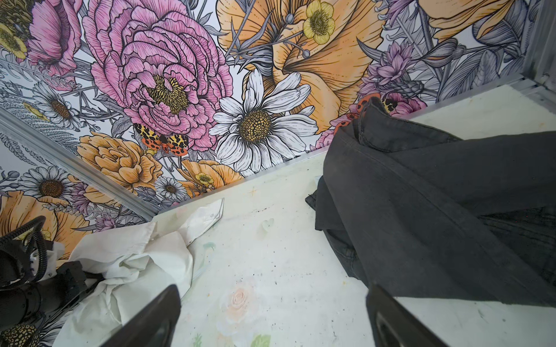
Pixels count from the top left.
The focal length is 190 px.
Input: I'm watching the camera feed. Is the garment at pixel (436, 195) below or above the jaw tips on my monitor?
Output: above
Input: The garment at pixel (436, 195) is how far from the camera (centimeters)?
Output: 23.5 cm
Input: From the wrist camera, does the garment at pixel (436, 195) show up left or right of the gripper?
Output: right
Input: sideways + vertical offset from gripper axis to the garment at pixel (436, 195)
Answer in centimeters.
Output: 20.0 cm right / 3.0 cm down
